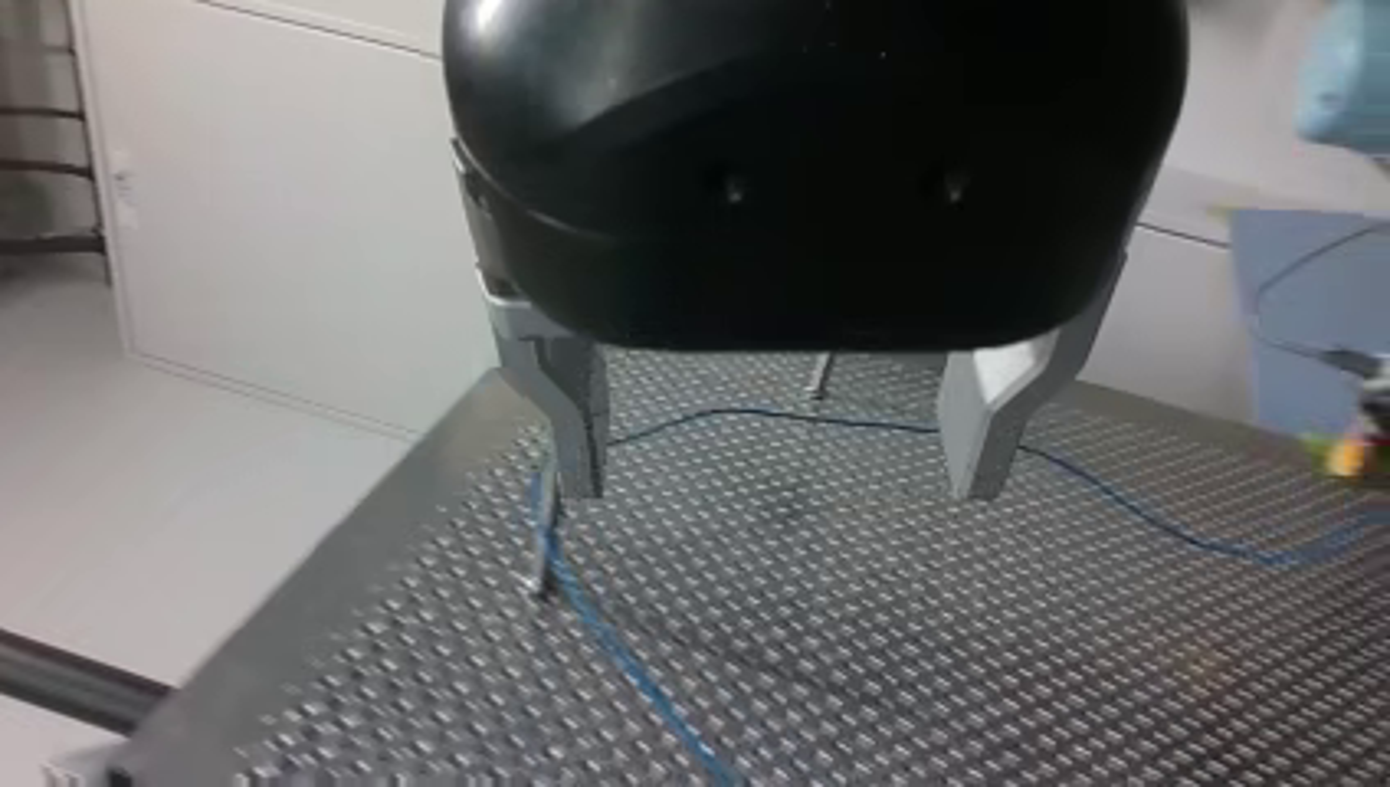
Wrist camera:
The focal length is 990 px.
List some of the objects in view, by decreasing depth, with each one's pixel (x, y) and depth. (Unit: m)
1. metal rod: [86, 241], 1.968 m
2. white cabinet: [286, 214], 1.620 m
3. white cabinet: [1171, 332], 1.366 m
4. blue panel: [1342, 296], 1.191 m
5. metal rod: [549, 509], 0.554 m
6. metal rod: [37, 673], 0.514 m

